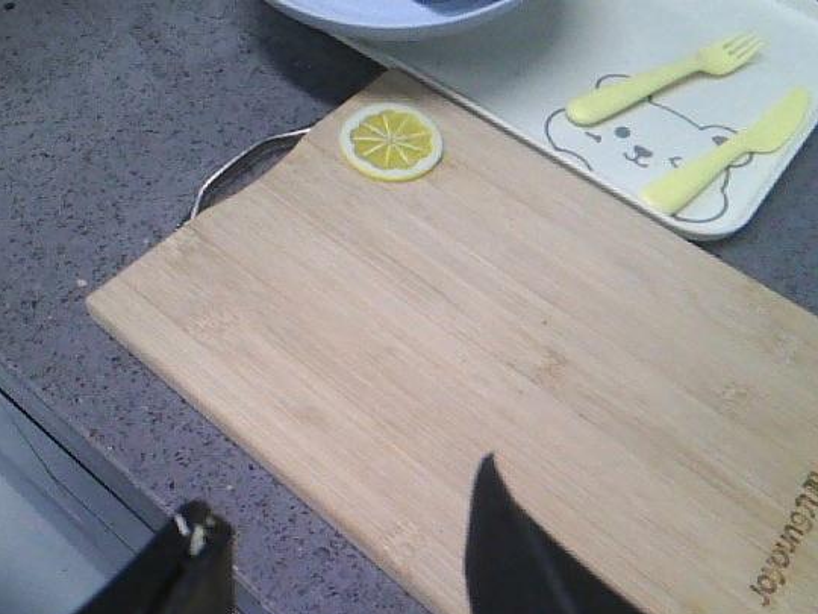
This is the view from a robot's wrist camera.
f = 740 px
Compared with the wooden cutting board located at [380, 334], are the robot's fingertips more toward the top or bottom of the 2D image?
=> Bottom
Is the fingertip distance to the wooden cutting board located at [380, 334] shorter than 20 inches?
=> Yes
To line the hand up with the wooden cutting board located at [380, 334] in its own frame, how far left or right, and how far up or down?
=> Right 0.8 inches, down 1.9 inches
